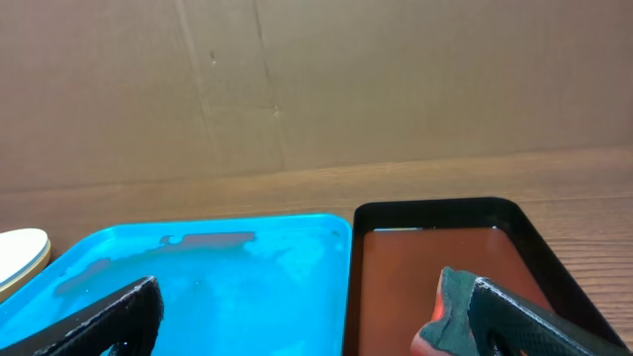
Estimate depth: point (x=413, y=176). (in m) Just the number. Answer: 0.564
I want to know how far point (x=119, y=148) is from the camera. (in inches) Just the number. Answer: 27.7
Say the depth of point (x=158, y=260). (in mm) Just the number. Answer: 437
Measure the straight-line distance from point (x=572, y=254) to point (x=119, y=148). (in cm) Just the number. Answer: 80.8
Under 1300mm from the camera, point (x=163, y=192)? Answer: yep
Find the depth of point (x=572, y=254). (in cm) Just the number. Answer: 34.4
